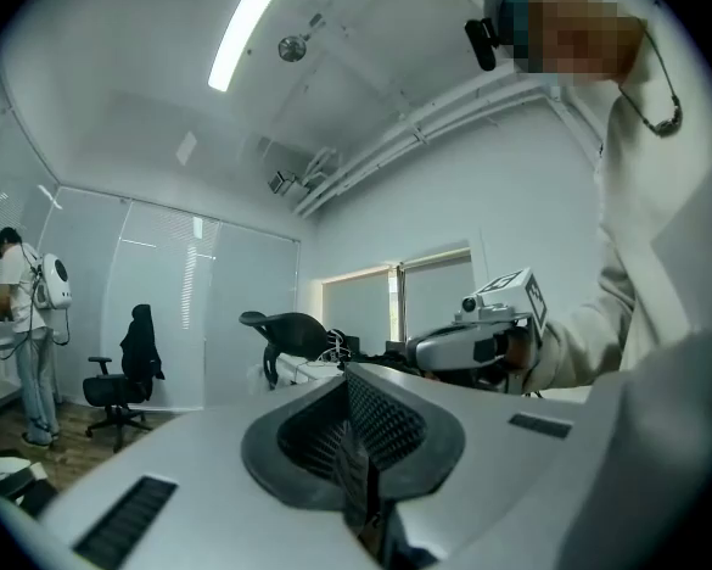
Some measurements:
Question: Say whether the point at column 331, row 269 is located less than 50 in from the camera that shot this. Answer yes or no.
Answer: no

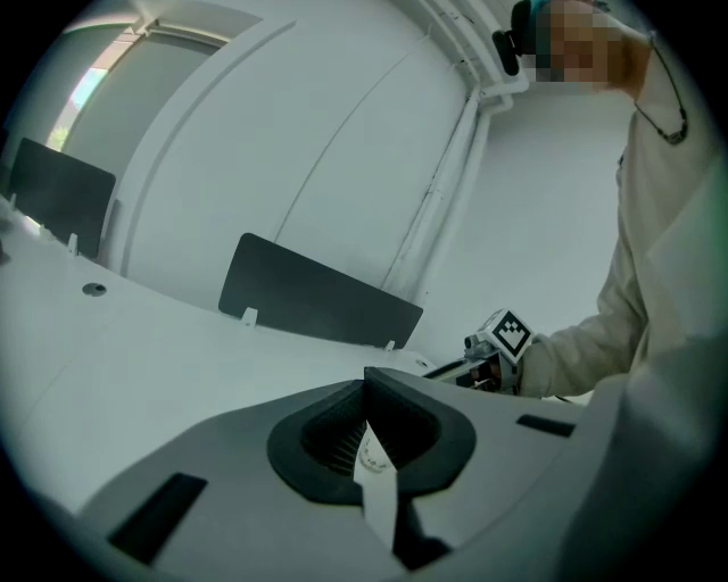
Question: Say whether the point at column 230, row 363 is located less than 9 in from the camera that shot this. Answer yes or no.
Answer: no

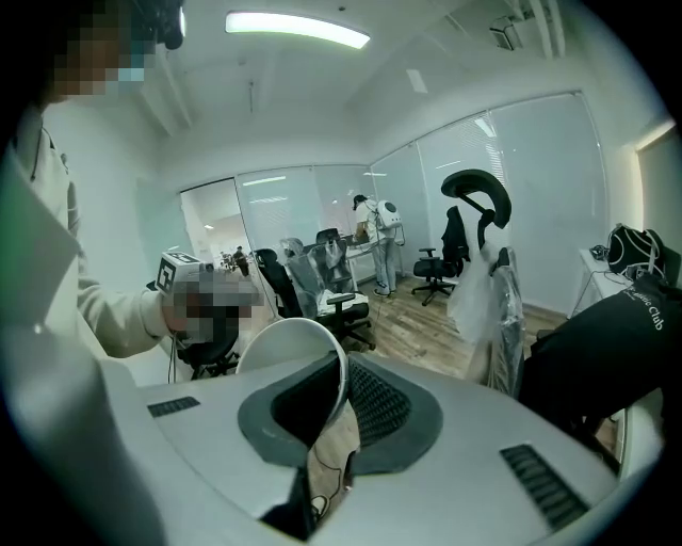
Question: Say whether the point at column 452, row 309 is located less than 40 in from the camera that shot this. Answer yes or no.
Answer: yes

